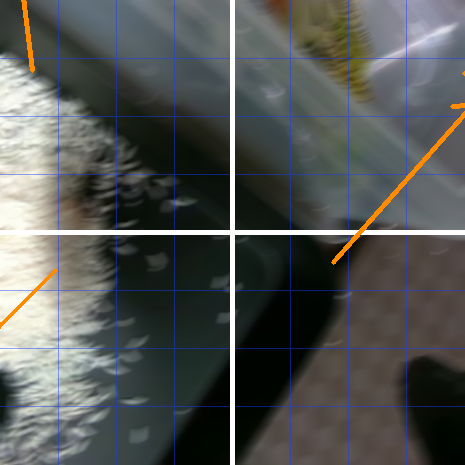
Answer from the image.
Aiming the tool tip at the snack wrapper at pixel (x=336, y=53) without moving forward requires 2.3 in to the right and 2.5 in up.
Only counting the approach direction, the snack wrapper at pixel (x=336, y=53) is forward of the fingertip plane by 5.0 in.
